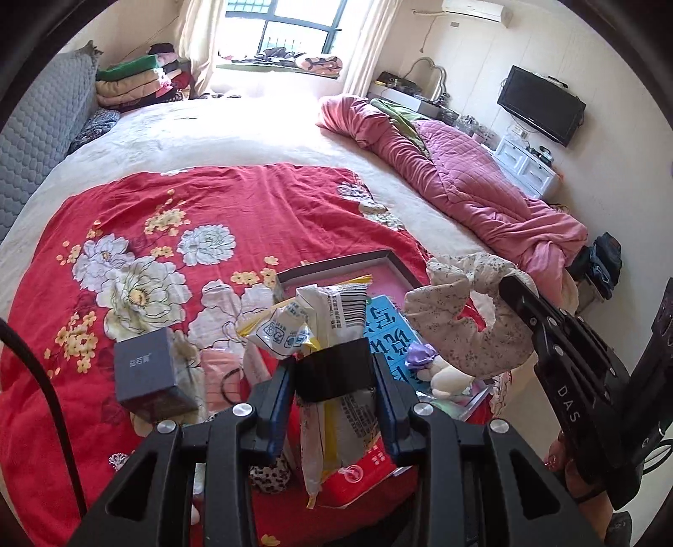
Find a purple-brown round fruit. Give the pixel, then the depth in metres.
No purple-brown round fruit visible.
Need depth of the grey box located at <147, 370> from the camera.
0.199 m.
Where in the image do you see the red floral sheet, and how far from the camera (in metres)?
<236, 202>, 0.496 m
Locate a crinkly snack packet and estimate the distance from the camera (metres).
<328, 320>, 0.108 m
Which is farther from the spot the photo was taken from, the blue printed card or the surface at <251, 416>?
The blue printed card.
